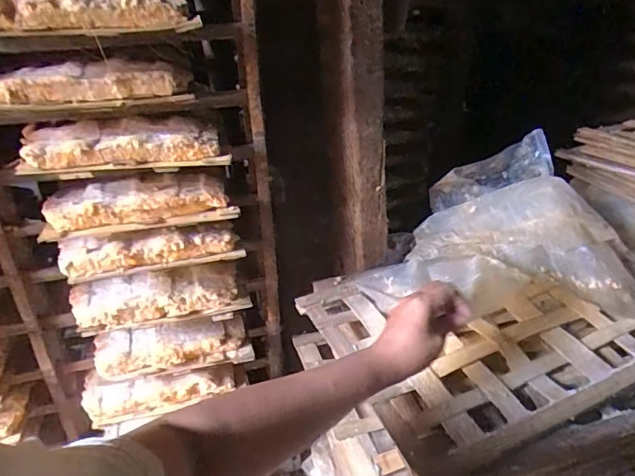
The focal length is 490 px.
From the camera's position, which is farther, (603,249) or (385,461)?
(603,249)

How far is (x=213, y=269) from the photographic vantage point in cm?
72.7

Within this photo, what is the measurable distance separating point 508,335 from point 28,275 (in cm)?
64.5

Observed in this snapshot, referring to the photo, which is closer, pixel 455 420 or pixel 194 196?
pixel 455 420

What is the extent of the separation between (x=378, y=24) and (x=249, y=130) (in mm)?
241

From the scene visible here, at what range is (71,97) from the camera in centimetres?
55.4

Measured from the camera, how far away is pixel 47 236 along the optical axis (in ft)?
1.996

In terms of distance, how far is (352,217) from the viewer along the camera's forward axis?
0.813 meters

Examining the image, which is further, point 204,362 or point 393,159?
point 393,159

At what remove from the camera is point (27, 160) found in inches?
22.18

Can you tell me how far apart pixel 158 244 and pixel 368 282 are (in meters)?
0.299

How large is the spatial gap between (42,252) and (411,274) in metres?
0.505

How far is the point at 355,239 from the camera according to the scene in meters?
0.828

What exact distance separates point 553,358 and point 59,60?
705 mm

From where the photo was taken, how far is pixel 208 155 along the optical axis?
607 mm

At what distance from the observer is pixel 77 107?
56.3 cm

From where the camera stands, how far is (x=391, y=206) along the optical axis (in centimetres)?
164.7

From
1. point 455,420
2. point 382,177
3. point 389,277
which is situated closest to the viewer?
point 455,420

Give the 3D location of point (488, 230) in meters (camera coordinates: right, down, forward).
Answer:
(0.276, -0.013, 0.784)

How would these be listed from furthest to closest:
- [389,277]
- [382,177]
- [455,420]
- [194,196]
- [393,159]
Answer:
[393,159], [382,177], [389,277], [194,196], [455,420]

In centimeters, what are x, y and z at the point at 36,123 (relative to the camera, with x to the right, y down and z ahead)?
(-33.8, -13.8, 60.4)

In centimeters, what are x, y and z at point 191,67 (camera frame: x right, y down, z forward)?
(-15.8, -21.5, 62.4)

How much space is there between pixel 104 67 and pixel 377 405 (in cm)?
49.4
